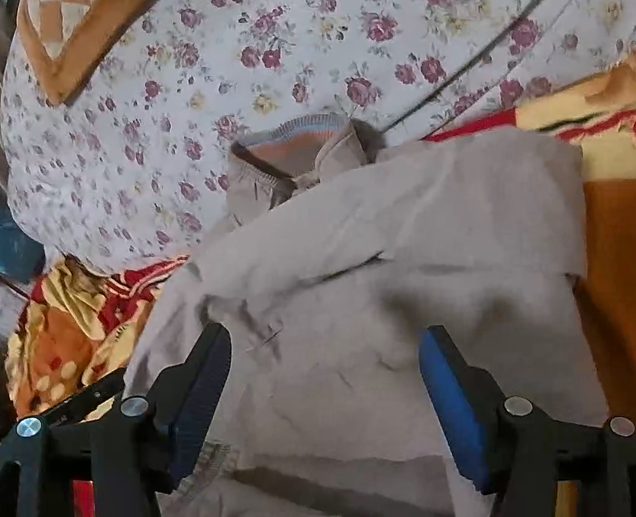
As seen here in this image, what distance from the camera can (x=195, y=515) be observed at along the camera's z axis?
7.84 inches

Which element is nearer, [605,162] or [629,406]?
[629,406]

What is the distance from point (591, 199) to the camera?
0.626 feet

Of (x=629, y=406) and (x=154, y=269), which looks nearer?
(x=629, y=406)

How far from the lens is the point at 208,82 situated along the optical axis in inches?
15.24

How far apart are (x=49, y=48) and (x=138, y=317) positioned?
1.447ft

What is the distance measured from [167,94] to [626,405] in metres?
0.517

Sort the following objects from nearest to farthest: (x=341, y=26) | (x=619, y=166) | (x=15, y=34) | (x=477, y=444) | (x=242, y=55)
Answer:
(x=477, y=444), (x=619, y=166), (x=341, y=26), (x=242, y=55), (x=15, y=34)

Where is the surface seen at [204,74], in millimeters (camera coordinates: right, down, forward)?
(-130, -207, 388)

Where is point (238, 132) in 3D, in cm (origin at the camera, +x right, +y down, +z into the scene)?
(-8.5, -13.2, 38.7)

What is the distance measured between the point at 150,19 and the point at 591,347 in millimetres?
519

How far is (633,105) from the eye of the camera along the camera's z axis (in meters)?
0.186

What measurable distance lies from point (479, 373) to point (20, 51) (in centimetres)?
77.8

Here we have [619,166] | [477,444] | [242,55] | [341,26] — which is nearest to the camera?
[477,444]

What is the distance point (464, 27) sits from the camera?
0.249 metres

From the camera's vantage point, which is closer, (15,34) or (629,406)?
(629,406)

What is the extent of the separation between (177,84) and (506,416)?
0.466 meters

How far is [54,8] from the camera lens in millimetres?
367

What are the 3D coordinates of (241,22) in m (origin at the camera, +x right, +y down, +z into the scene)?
(-0.082, -0.248, 0.347)

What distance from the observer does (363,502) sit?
0.164m

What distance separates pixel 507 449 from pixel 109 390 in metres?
0.316

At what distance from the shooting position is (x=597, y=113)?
0.214m

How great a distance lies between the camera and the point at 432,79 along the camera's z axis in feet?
0.920
